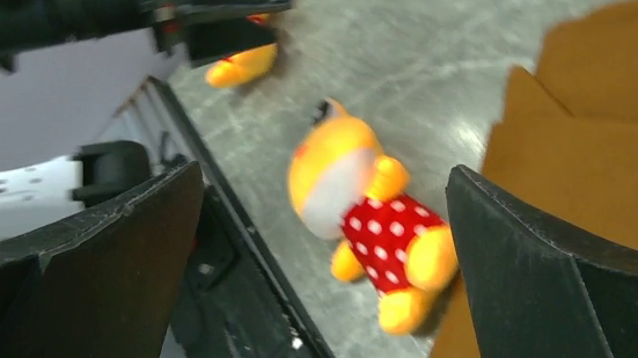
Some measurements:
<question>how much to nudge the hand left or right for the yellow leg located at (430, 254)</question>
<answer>6.9 centimeters to the right</answer>
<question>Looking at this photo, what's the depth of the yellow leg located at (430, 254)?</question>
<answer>31.2 centimeters</answer>
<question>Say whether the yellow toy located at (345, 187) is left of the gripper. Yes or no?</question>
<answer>no</answer>
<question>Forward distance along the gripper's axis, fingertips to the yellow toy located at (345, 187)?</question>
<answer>11.4 centimeters</answer>
